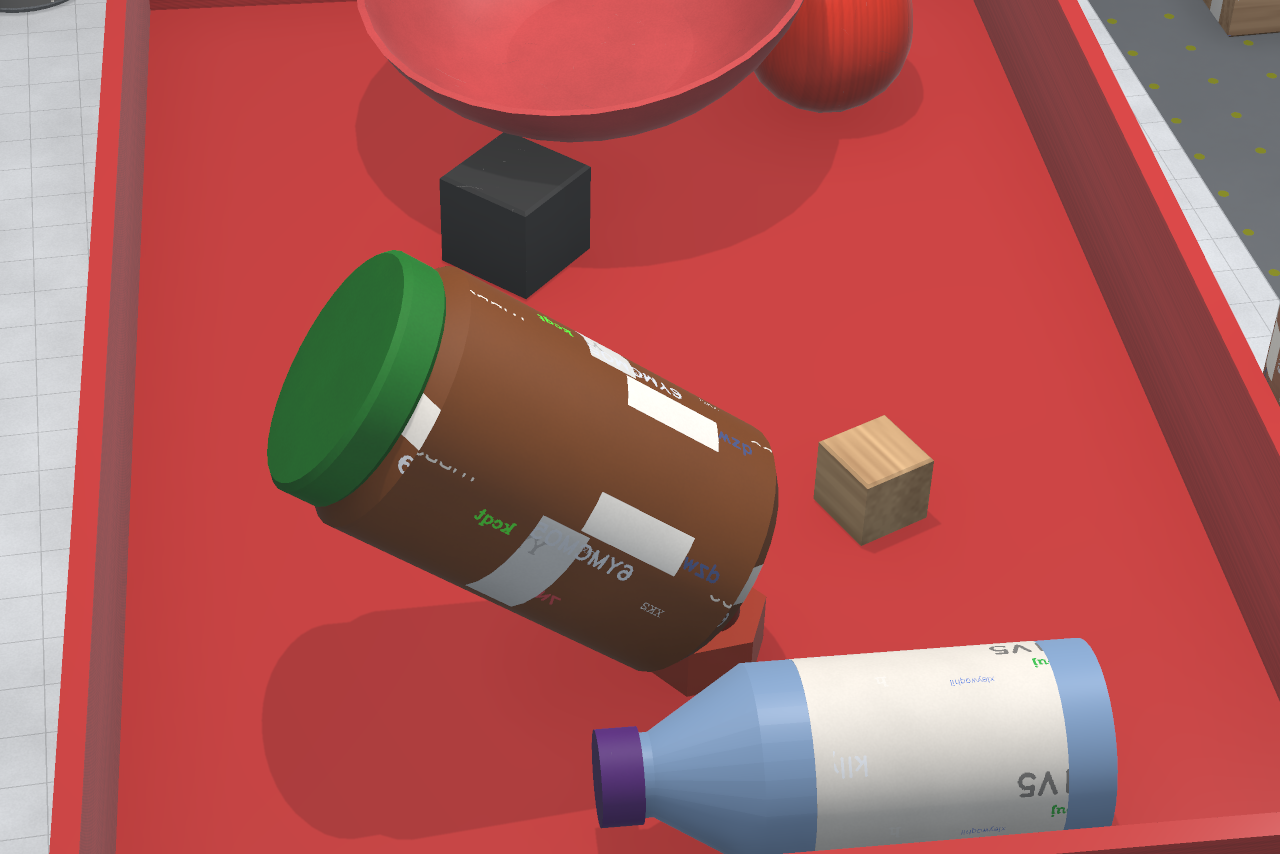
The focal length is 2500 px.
> In this image, which is closer: the jar at x=524, y=462 or the block at x=873, y=480? Use a full sentence.
Between the jar at x=524, y=462 and the block at x=873, y=480, the one closer to the camera is the jar.
> In this image, which is closer: the cube at x=515, y=214 or the bottle at x=874, y=751? Use a full sentence.
Between the cube at x=515, y=214 and the bottle at x=874, y=751, the one closer to the camera is the bottle.
> In this image, which is closer: the point at x=88, y=399 or the point at x=1148, y=111? Use a full sentence.
Between the point at x=88, y=399 and the point at x=1148, y=111, the one closer to the camera is the point at x=88, y=399.
> In this image, which is closer: the point at x=557, y=81 or the point at x=94, y=467? Use a full sentence.
Between the point at x=557, y=81 and the point at x=94, y=467, the one closer to the camera is the point at x=94, y=467.
